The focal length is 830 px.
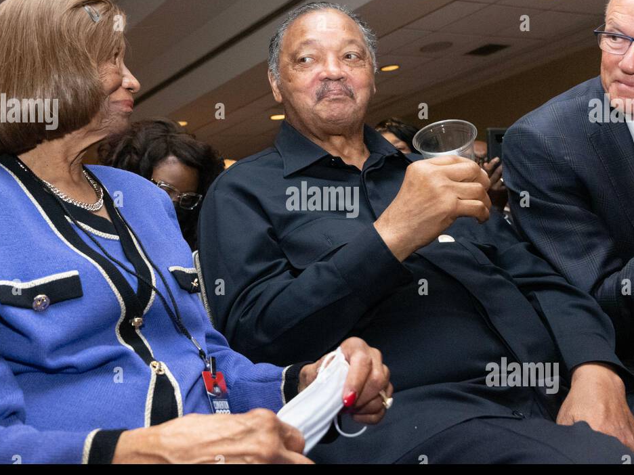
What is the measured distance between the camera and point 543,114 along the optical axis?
190 centimetres

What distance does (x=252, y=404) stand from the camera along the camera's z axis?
1.41 meters

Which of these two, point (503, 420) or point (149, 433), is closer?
point (149, 433)

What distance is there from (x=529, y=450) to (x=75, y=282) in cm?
69

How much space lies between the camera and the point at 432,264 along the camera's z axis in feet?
5.39

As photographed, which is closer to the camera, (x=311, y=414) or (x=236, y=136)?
(x=311, y=414)

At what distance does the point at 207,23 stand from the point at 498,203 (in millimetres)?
5670

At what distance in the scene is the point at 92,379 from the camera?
120 cm

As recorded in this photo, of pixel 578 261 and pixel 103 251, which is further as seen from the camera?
pixel 578 261

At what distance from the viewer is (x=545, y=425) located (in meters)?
1.28

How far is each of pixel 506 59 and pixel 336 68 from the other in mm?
6941

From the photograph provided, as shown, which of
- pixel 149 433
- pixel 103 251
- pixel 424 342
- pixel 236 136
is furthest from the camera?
pixel 236 136

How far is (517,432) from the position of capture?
124 centimetres

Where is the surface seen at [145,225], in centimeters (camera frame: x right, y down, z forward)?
(-30, -2, 146)

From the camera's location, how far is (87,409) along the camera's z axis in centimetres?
116

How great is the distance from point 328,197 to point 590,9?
5.97 metres

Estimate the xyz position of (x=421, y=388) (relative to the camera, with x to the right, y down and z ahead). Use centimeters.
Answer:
(18, 26, 143)

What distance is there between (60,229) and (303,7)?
1.02 meters

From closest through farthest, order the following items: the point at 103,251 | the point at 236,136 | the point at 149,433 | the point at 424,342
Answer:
the point at 149,433 < the point at 103,251 < the point at 424,342 < the point at 236,136

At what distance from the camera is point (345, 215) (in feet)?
5.61

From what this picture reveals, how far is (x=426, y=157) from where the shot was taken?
5.07 feet

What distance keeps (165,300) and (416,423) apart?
445 mm
